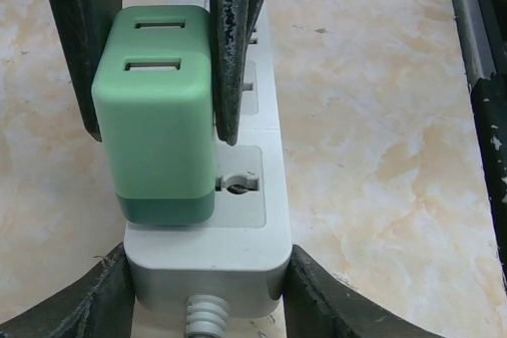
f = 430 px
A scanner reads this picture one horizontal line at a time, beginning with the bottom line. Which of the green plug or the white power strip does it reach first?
The white power strip.

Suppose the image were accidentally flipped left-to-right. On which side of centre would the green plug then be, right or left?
Right.

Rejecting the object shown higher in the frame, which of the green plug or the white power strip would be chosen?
The white power strip.

